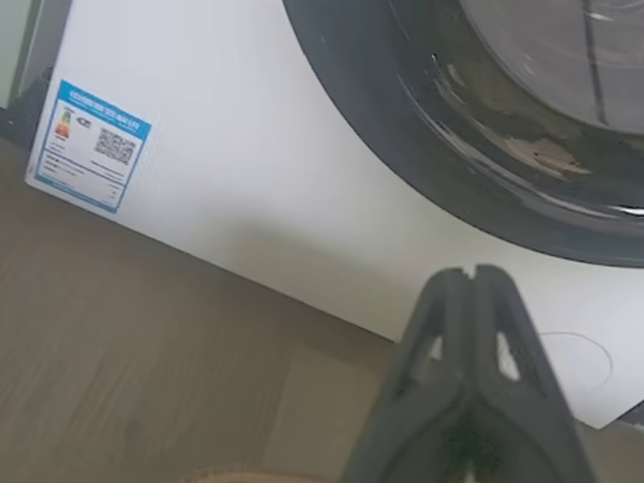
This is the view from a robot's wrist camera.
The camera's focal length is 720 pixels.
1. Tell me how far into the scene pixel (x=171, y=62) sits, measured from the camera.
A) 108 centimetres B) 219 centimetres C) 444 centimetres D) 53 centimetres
D
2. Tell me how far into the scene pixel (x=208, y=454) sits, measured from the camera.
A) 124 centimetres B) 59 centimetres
B
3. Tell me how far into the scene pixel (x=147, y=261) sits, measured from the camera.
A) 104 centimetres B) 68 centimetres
B
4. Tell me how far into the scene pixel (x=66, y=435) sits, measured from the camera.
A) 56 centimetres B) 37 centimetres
A
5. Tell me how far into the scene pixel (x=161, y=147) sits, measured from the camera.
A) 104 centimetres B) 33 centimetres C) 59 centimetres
C
